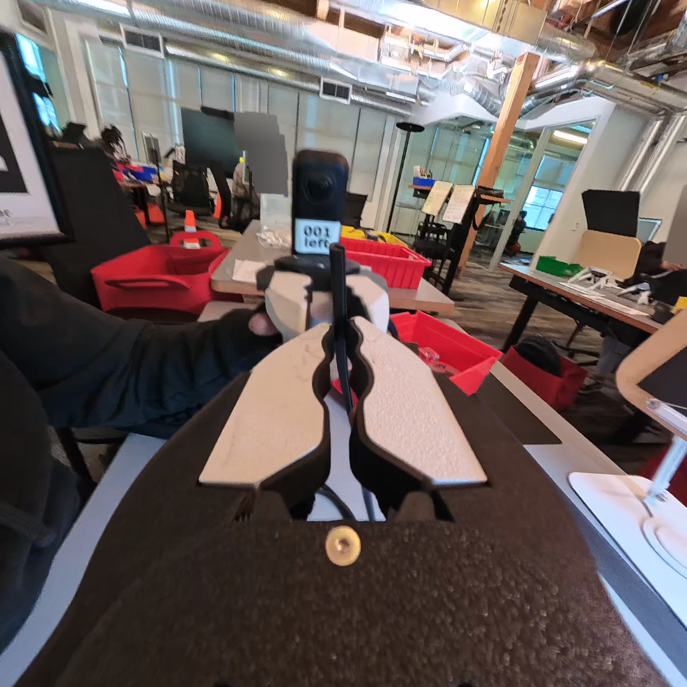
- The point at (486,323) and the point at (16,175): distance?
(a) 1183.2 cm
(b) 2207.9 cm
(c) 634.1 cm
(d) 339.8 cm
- d
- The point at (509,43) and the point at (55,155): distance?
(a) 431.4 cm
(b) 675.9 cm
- a
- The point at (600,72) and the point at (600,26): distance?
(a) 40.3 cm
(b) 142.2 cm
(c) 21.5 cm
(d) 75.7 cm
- d
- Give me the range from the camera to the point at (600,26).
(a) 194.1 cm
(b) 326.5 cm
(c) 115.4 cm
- b
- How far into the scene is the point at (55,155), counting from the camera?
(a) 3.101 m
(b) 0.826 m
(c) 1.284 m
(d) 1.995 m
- b
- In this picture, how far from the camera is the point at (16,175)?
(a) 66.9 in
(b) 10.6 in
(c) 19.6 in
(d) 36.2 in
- c
